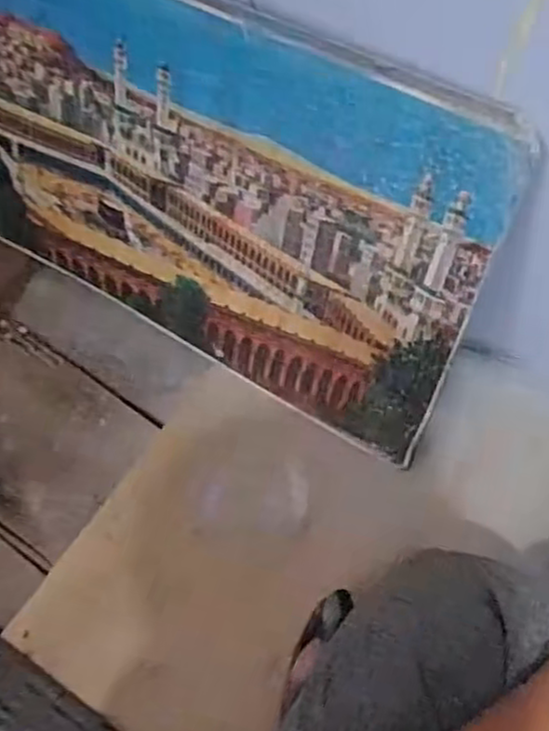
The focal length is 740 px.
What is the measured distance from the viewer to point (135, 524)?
2.515 feet

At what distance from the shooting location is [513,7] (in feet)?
2.320

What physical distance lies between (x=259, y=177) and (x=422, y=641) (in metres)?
0.407

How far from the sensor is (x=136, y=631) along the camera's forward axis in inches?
28.75

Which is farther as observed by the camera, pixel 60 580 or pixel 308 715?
pixel 60 580

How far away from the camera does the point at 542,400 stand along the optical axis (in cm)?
77.5

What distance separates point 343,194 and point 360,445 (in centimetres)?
25.5

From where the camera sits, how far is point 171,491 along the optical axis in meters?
0.766

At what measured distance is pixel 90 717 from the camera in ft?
2.344

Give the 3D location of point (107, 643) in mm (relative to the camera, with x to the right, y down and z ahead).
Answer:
(-167, 279, 727)

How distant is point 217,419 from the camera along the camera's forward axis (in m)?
0.800

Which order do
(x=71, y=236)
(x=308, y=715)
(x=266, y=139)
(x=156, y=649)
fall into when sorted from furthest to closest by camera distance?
(x=71, y=236)
(x=156, y=649)
(x=266, y=139)
(x=308, y=715)

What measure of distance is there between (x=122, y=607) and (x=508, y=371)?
0.466 meters

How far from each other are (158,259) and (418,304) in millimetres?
289

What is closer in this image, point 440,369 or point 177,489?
point 440,369

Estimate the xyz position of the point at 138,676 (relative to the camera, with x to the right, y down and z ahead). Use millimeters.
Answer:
(-135, 309, 713)

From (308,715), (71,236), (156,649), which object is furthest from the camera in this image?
(71,236)

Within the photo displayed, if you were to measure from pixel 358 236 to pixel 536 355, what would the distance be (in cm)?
25.8

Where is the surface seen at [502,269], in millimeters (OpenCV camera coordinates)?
(228, -94, 743)

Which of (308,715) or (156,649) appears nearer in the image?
(308,715)

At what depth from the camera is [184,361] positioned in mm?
885

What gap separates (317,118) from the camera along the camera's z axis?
59.5 cm

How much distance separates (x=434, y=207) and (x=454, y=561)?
272 mm
